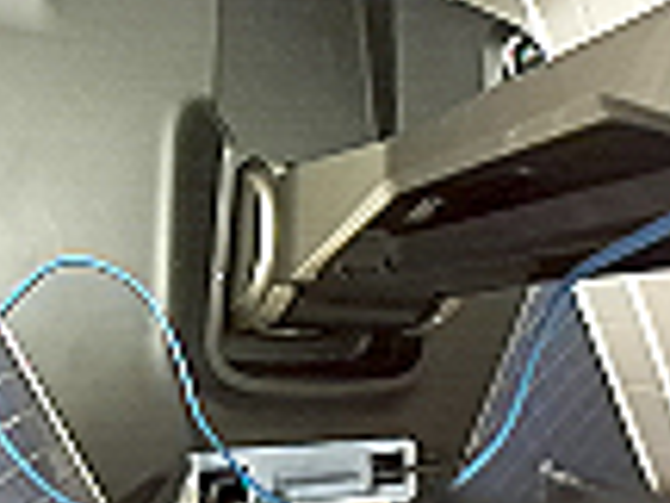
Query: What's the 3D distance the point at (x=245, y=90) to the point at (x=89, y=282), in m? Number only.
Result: 0.232
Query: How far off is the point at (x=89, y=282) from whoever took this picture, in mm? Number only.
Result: 365
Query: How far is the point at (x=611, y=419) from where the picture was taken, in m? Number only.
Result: 1.242
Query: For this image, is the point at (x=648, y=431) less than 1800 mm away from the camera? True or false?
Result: true
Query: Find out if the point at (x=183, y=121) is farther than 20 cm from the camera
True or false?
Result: true
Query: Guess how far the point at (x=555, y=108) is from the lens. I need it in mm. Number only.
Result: 229
